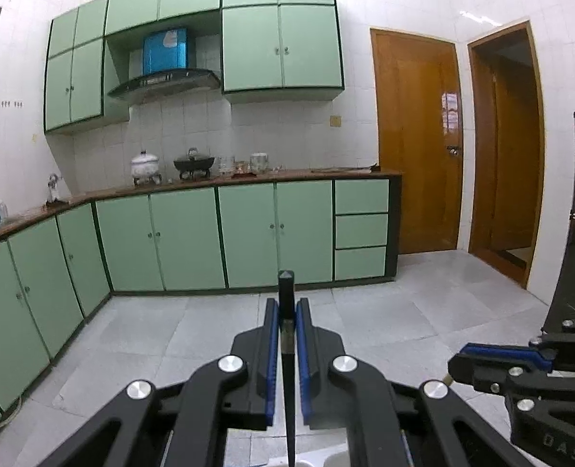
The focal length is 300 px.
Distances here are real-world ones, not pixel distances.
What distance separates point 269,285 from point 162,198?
91.6 cm

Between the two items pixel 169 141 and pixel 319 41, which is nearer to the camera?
pixel 319 41

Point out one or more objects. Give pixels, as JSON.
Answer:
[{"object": "black chopstick", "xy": [288, 402]}]

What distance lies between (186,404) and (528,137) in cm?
337.4

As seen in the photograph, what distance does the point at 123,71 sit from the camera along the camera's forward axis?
6.138ft

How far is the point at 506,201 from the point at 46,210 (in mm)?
3779

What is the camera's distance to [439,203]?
2.445m

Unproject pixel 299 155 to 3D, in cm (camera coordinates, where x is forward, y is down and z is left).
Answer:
(226.5, -61.5, -9.3)

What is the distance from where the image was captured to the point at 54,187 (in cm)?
173.4

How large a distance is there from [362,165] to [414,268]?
37.16 inches

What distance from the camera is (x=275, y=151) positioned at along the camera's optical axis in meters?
2.248

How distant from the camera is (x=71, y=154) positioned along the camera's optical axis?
6.790 ft

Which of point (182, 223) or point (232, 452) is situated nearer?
point (232, 452)

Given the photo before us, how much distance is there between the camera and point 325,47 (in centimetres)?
162.5

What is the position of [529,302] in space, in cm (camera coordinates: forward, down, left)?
(147.7, 47.1, -167.5)

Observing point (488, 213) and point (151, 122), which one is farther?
point (488, 213)

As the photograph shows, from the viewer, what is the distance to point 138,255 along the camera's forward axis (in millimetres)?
1875

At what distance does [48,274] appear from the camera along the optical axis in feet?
4.004
